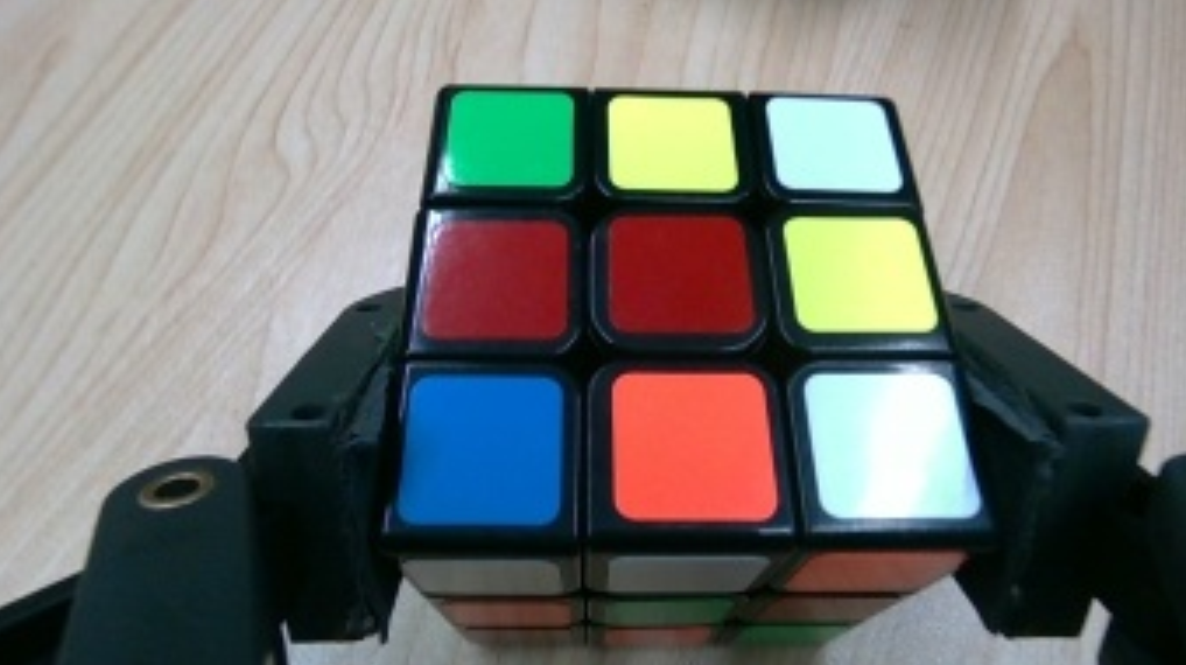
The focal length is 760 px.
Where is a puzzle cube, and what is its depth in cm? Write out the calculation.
Position in the image: (676, 330)
Edges: (404, 363), (960, 375)
Apparent size = √((960 − 404)² + (375 − 363)²) = 556 px
Actual size ≈ 5.9 cm
Depth = focal length × actual size / apparent size = 760 × 5.9 / 556 = 8.1 cm
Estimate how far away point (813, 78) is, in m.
0.17
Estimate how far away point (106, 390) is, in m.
0.14
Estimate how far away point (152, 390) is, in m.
0.14
